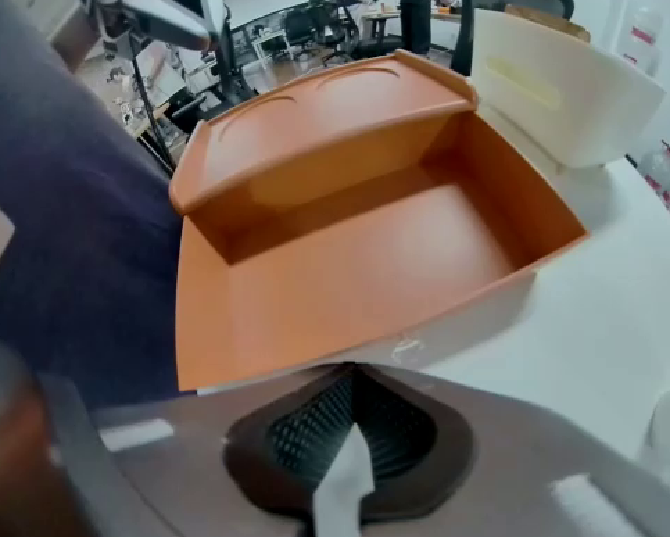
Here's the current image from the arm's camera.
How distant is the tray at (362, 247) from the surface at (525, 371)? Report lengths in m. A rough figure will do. 0.14 meters
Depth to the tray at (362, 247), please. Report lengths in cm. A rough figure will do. 16 centimeters
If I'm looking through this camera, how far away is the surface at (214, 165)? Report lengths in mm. 149 millimeters
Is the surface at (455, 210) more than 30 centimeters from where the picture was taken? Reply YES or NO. NO
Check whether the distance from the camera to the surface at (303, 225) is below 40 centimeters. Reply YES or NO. YES
